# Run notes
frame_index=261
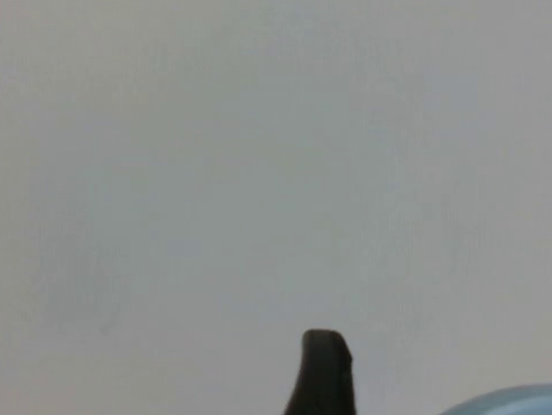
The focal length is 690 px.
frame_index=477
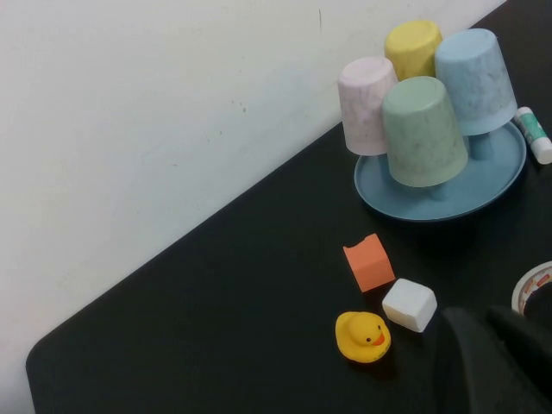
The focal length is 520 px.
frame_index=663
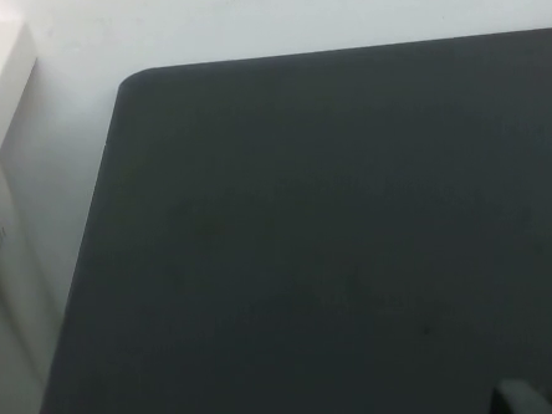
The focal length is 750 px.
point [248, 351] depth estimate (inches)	15
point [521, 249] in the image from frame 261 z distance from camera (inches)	23
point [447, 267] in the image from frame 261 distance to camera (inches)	24
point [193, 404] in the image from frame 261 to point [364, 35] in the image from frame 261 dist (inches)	14
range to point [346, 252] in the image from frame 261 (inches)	23
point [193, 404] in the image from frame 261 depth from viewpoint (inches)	24
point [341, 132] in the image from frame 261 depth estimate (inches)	22
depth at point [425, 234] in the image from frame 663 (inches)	18
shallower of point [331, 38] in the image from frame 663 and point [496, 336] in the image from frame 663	point [496, 336] in the image from frame 663
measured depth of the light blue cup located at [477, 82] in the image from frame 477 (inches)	19
